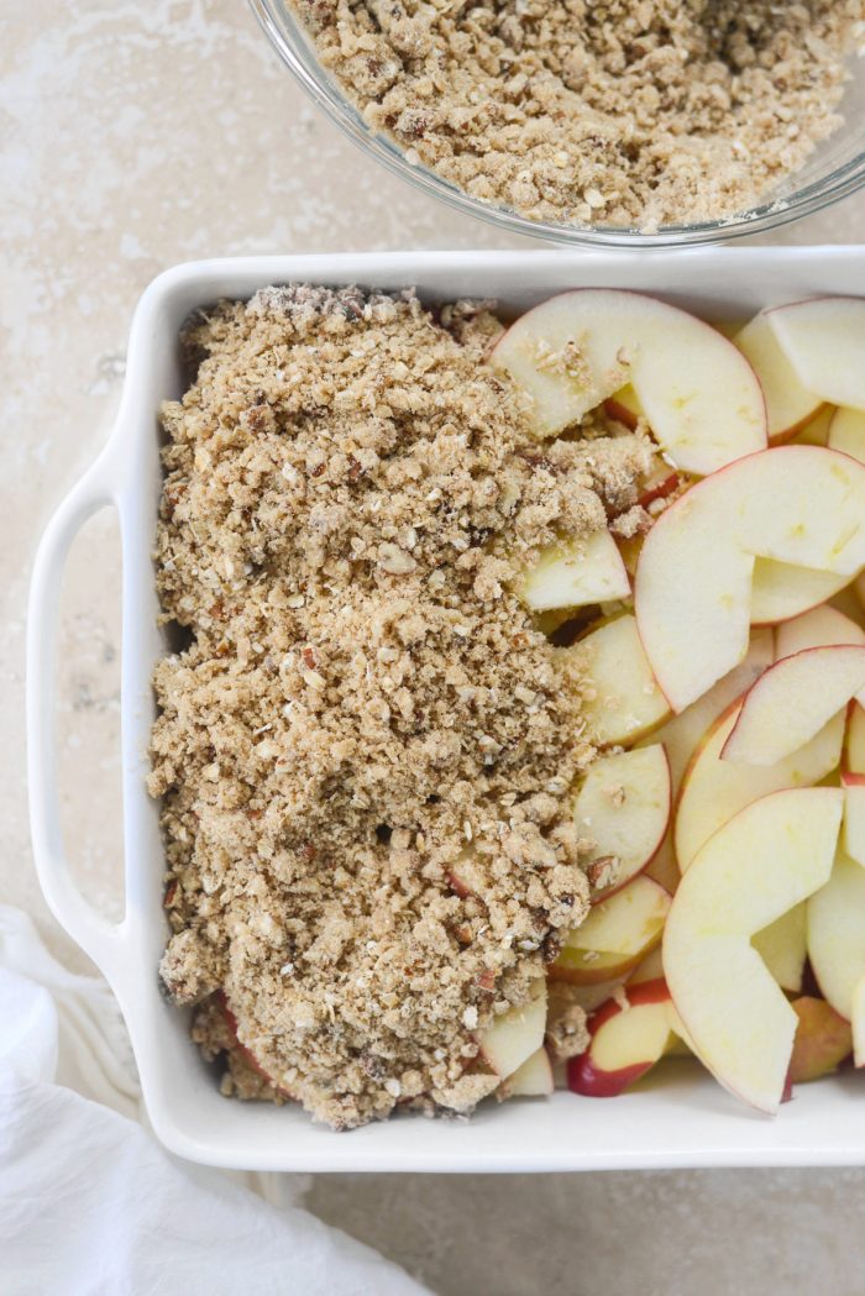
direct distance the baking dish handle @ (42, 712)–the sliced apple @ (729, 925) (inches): 7.0
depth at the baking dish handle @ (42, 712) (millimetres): 447
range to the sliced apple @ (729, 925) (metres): 0.454
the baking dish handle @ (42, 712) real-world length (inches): 5.1
